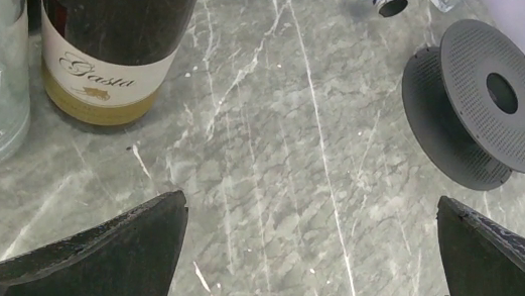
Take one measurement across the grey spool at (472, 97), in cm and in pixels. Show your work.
True size ≈ 15.5 cm
Endpoints: (441, 46), (515, 169)
Size in the image = √((515 − 441)² + (169 − 46)²) = 144 px
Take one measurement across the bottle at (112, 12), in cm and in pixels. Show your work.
True size ≈ 7.3 cm
Endpoints: (42, 5), (189, 20)
Size in the image = √((189 − 42)² + (20 − 5)²) = 148 px
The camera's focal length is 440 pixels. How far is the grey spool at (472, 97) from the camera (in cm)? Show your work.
Depth = focal length × true size / size in the image = 440 × 15.5 / 144 = 47.4 cm
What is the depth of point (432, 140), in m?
0.508
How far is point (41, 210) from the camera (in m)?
0.282
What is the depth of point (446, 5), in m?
0.618
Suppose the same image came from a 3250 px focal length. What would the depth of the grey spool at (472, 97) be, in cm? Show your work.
Depth = focal length × true size / size in the image = 3250 × 15.5 / 144 = 349.8 cm
